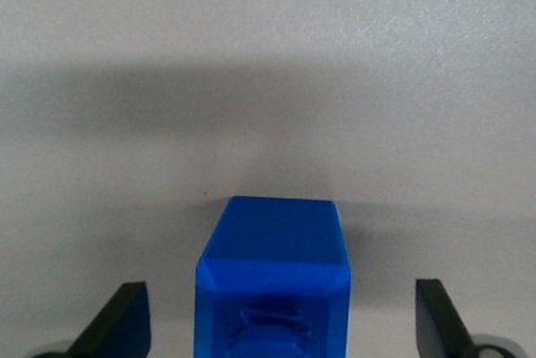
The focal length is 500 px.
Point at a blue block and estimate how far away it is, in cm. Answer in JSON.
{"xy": [273, 267], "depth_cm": 14.6}
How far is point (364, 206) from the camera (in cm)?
21.5
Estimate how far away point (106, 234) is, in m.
0.213
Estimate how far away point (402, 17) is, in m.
0.207
